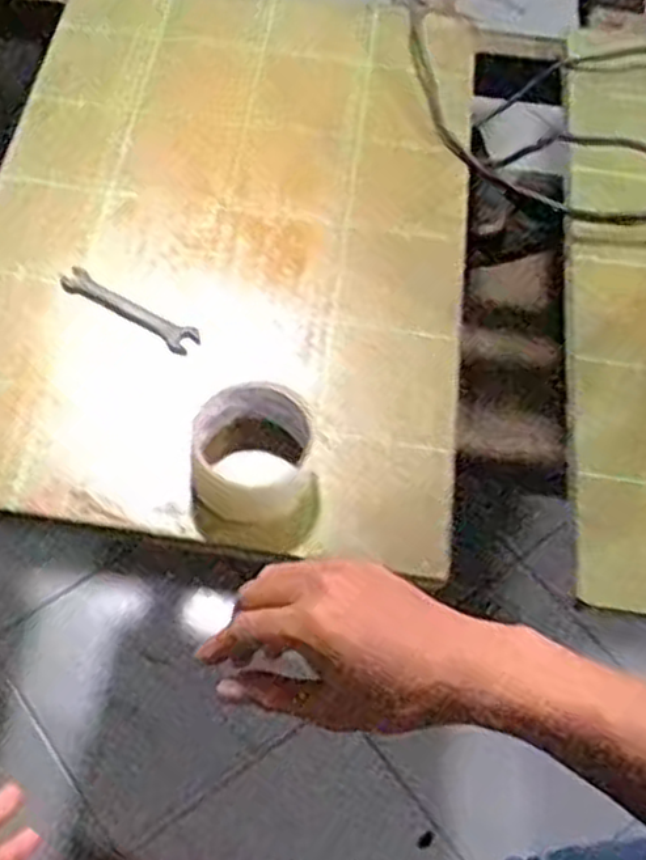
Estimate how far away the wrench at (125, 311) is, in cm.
75.6
